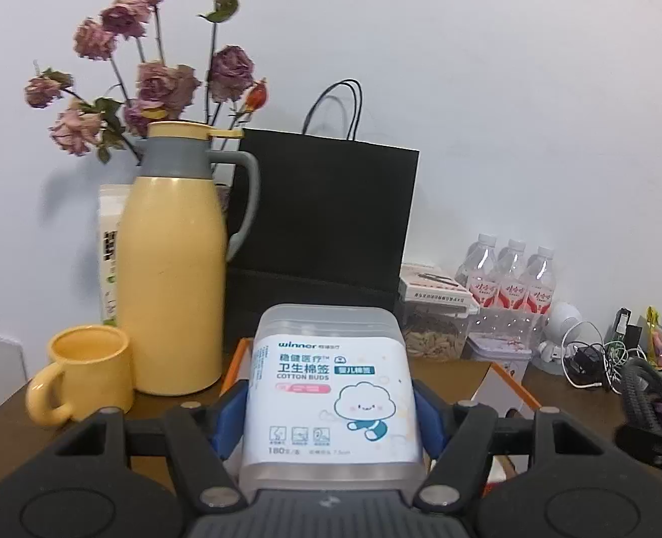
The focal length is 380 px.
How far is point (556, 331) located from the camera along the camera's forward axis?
1.990ft

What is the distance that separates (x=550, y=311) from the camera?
0.63m

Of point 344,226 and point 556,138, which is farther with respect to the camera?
point 556,138

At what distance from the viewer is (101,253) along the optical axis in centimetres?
44.5

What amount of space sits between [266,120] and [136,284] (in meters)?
0.36

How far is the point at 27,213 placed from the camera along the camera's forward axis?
23.92 inches

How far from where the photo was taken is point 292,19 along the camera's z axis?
1.794 feet

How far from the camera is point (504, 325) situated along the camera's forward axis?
24.13 inches

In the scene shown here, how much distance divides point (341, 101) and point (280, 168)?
0.18 meters

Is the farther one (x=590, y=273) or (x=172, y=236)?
(x=590, y=273)

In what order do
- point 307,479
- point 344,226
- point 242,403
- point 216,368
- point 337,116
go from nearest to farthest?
point 307,479 < point 242,403 < point 216,368 < point 344,226 < point 337,116

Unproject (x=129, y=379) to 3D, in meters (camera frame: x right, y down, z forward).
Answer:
(-0.222, 0.118, 0.357)

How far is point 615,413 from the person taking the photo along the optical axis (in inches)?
18.36

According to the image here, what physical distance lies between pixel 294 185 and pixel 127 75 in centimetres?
40.9

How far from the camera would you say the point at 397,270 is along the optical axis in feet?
1.70

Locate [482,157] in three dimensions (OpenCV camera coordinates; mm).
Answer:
(265, -200, 604)

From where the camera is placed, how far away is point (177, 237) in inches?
14.66

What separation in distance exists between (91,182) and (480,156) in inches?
28.32

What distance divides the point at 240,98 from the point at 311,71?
20.2cm

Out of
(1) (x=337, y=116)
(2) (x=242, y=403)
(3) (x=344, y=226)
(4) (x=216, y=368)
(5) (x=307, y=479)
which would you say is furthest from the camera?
(1) (x=337, y=116)

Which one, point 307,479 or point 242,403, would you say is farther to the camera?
point 242,403

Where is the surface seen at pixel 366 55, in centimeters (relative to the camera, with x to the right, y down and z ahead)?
(6.0, -36.6, 56.5)

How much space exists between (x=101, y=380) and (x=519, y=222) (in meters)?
0.69
